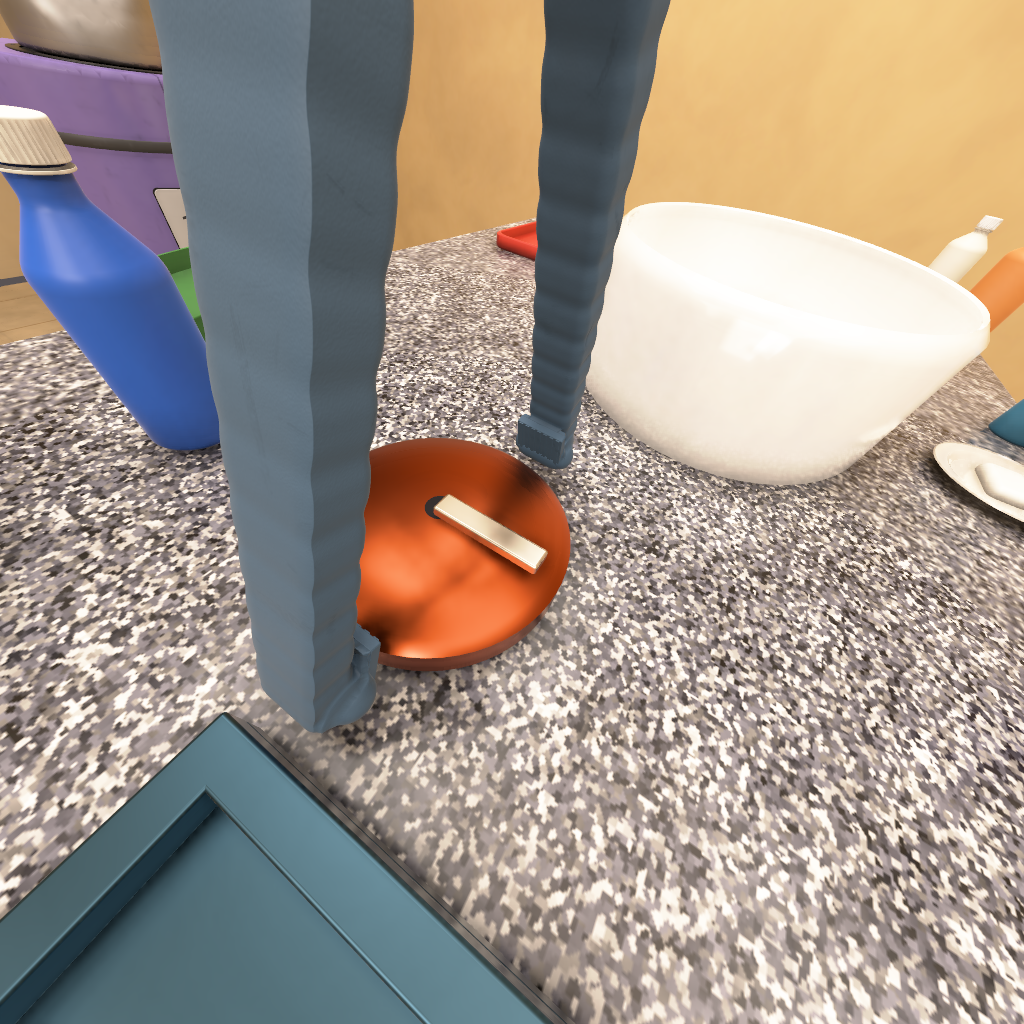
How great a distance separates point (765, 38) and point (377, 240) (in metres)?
1.81

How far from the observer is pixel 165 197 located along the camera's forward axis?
1.765 ft

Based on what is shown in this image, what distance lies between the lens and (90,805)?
0.504ft

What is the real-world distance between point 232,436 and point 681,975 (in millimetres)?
251

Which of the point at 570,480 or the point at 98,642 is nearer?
the point at 98,642

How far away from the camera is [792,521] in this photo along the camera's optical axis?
328 millimetres

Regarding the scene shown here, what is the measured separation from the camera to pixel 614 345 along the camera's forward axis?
0.37 meters

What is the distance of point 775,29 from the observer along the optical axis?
1030 mm

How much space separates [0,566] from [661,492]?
17.78 inches

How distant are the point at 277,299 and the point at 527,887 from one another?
22.3cm

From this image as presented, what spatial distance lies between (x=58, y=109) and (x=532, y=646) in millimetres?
855

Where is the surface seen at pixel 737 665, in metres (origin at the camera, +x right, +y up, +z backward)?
(0.145, -0.098, -0.233)

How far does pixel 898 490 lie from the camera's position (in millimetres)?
381

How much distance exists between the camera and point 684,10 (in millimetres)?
1091

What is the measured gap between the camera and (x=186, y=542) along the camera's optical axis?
0.24 meters

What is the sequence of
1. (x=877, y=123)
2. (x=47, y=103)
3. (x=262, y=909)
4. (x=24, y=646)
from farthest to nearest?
(x=877, y=123) → (x=47, y=103) → (x=24, y=646) → (x=262, y=909)

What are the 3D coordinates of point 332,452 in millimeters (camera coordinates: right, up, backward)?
(-40, 13, -81)

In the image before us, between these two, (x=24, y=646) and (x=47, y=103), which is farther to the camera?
(x=47, y=103)

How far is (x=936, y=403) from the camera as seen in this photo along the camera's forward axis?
1.762 ft

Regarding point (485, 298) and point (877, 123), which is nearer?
point (485, 298)

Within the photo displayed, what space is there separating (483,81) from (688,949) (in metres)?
2.29

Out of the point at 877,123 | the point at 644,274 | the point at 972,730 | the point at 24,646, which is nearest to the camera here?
the point at 24,646

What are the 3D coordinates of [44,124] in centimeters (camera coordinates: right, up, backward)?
(-22.1, 18.3, -17.2)
